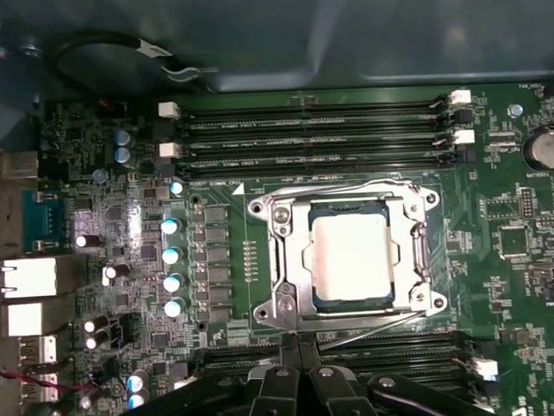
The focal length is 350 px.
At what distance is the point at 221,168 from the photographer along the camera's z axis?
184 mm

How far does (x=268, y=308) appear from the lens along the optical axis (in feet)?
0.60

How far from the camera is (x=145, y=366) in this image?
0.592 ft

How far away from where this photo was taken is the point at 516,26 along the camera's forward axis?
145 mm

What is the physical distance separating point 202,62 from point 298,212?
8.6 centimetres

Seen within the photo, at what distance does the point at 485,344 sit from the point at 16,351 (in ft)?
0.74

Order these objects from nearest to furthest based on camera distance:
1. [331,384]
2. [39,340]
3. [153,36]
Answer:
[331,384]
[153,36]
[39,340]

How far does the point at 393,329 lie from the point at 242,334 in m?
0.08

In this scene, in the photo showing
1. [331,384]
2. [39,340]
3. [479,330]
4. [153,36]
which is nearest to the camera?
[331,384]

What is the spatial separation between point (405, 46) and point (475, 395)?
17.2 centimetres

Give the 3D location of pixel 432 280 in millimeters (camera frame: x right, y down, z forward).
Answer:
(84, 39, 188)

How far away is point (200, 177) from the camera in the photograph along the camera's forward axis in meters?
0.18

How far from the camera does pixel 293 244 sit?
0.595ft

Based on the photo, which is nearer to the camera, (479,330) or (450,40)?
(450,40)

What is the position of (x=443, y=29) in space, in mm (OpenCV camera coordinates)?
(69, -74, 144)

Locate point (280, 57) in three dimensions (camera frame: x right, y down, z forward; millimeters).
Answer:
(2, -70, 164)

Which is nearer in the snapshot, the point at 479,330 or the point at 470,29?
the point at 470,29

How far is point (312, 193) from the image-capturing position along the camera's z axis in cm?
18.6

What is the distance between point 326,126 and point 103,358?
16.9 cm

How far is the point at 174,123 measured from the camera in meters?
0.17

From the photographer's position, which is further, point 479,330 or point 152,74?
point 479,330

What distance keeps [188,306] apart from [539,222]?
0.20m

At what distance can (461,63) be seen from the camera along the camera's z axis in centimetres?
17.5
